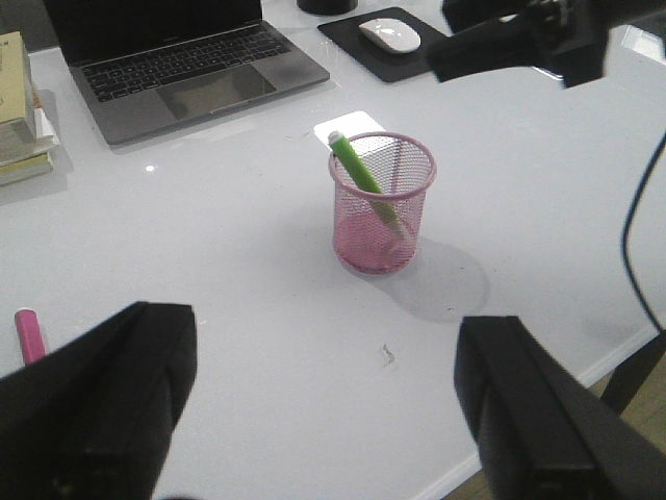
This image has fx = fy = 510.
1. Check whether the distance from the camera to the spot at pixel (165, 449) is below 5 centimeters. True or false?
False
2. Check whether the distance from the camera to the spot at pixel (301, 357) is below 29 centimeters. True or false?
False
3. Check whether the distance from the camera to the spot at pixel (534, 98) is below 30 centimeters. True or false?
False
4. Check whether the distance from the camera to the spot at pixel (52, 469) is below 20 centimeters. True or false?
True
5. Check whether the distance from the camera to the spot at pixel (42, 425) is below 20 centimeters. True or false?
True
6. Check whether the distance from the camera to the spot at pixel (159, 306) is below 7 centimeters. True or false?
False
